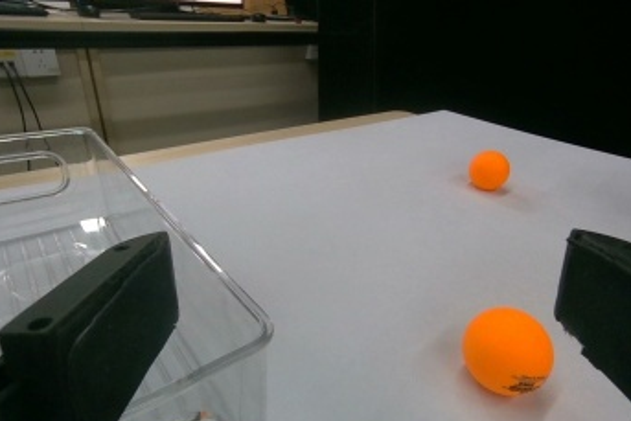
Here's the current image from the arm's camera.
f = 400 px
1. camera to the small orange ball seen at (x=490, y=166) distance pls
The camera is 0.395 metres from the small orange ball seen at (x=490, y=166).
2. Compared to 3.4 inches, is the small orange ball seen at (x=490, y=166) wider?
Nope.
